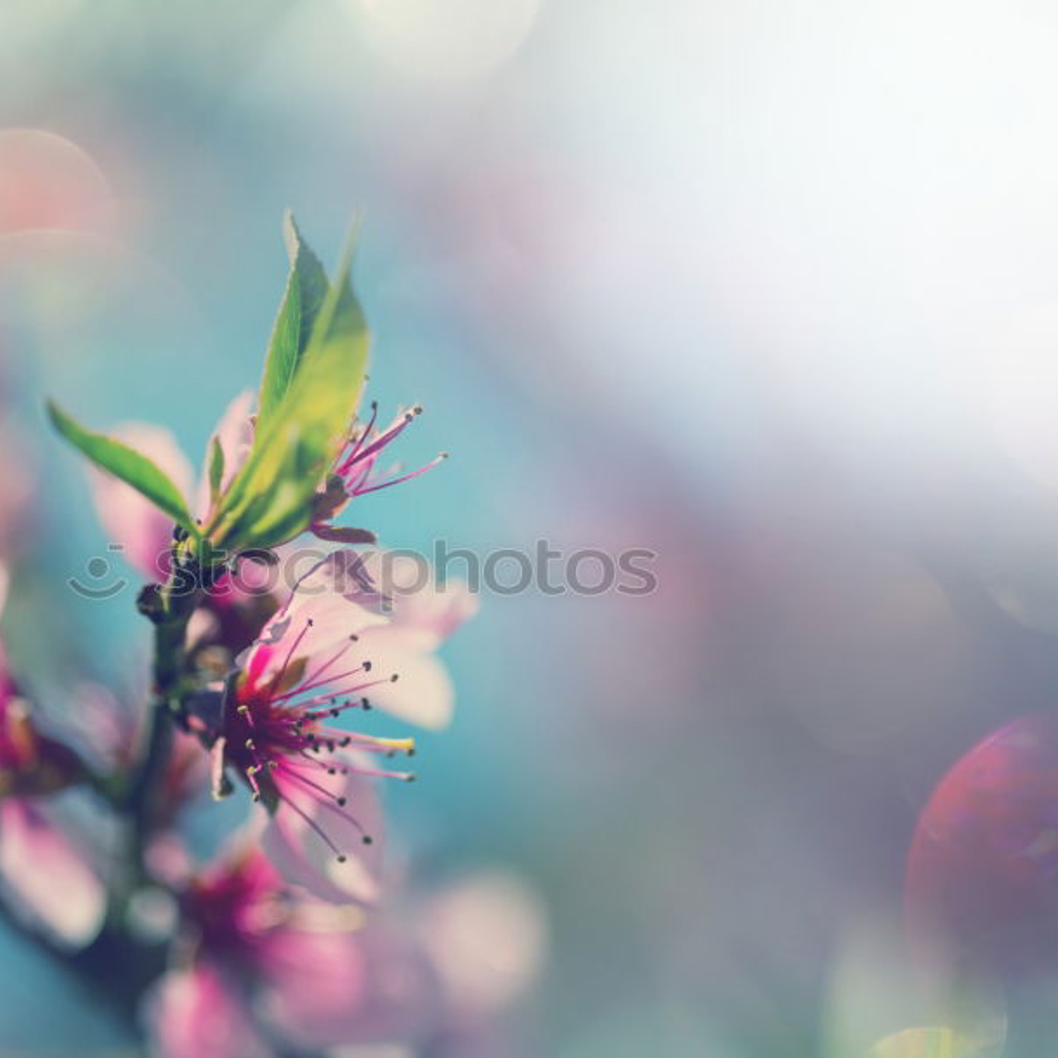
the stem near (158,715)/the spot at pixel (998,892) closer to camera: the stem near (158,715)
the blurred pink flower near (0,755) observed depth: 10 centimeters
the stem near (158,715) ↔ the blurred pink flower near (0,755) distance: 2 centimeters
the spot at pixel (1025,909) z-depth: 14 centimeters
the spot at pixel (231,646) depth from viewpoint: 8 centimeters
estimated depth of the spot at pixel (973,984): 13 centimeters
